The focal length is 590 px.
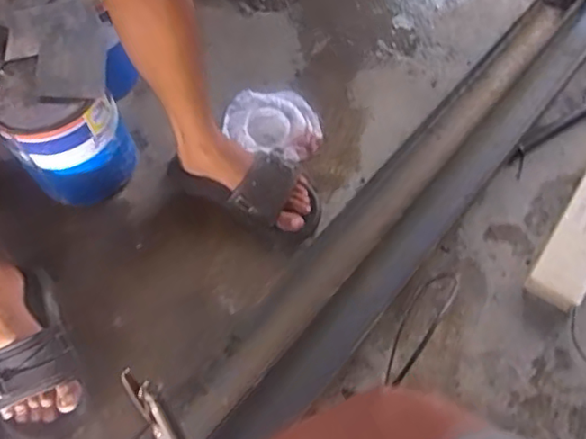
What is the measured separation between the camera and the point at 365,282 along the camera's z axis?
0.900 meters

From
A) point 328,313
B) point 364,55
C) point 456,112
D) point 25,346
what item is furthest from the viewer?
point 364,55

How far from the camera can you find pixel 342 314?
881mm

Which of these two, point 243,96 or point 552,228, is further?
point 243,96

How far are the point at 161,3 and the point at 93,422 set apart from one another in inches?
21.60

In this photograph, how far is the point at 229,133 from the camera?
1.024 metres

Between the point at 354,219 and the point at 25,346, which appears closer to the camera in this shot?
the point at 25,346

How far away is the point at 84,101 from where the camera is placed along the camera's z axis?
32.70 inches

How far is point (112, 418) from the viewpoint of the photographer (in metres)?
0.819

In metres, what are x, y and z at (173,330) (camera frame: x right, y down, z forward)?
(-0.170, 0.159, 0.873)

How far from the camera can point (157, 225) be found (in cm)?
97.5

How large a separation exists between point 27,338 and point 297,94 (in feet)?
1.898

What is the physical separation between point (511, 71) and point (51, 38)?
78.6 cm

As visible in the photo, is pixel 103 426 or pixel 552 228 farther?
pixel 552 228

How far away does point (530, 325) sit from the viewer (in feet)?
2.796

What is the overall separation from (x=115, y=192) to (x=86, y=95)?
0.207 metres

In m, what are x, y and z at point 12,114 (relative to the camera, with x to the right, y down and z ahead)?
(-0.383, -0.145, 0.829)

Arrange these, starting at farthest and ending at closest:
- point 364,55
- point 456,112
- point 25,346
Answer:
point 364,55, point 456,112, point 25,346

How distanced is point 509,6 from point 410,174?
466 mm

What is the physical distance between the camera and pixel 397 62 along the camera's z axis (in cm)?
111.3

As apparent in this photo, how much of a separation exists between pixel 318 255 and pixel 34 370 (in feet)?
1.366

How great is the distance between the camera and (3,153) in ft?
3.463

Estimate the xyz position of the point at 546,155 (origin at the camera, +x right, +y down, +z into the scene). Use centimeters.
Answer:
(44.6, -11.3, 99.7)
